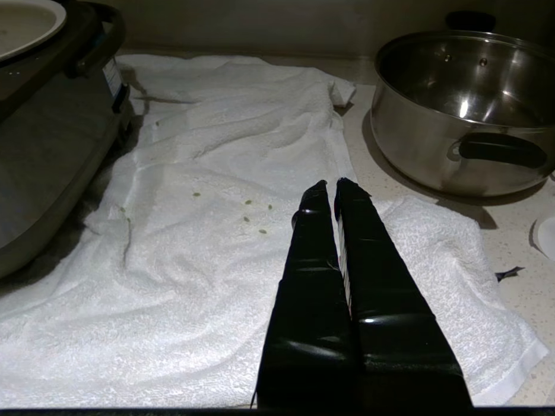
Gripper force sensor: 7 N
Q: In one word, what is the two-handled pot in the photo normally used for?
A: Cooking
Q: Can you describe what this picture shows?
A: A black gripper reaches over a white towel scattered with a few small greenish seeds or beans, with a silver pot to the right and a dark appliance to the left on a pale speckled counter.
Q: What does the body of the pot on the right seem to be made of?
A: Shiny metal, probably stainless steel
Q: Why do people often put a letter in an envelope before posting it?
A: It keeps the letter private and protects it on the way.
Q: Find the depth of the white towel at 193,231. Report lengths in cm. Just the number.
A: 40.7
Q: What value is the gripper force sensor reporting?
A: The gripper force sensor is reporting 7 N.
